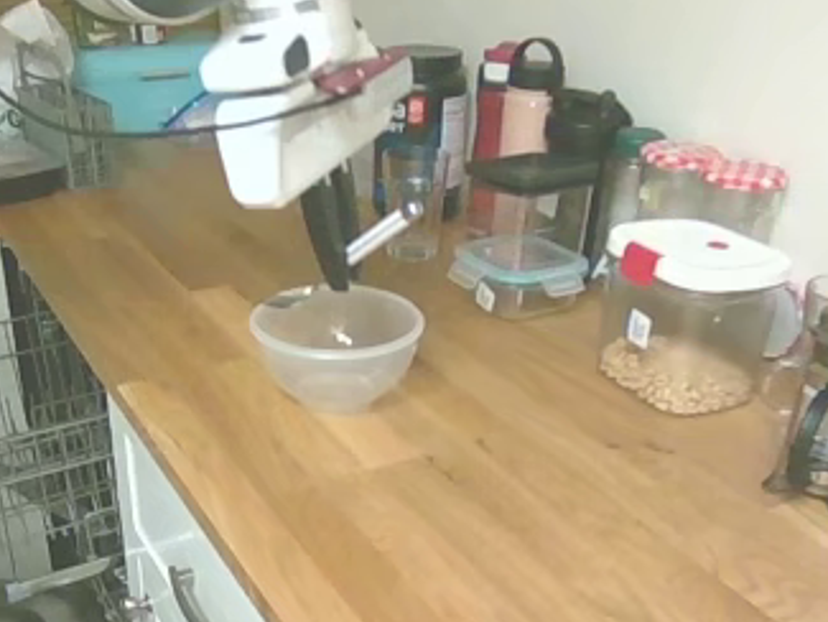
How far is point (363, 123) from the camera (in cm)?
79.5
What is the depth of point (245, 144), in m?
0.689
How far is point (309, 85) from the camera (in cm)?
70.5
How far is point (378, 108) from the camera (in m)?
0.814
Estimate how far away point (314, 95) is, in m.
0.732
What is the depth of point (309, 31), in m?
0.687
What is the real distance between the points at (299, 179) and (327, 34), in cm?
10.2
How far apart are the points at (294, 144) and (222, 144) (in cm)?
5.2
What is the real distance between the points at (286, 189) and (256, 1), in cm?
12.9
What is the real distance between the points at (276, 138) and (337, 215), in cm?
11.7
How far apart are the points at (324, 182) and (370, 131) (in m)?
0.074
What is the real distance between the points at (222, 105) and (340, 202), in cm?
13.9
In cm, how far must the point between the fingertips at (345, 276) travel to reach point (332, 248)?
3.5
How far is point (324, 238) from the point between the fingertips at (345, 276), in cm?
4.4
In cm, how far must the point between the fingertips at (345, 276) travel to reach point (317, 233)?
4.9
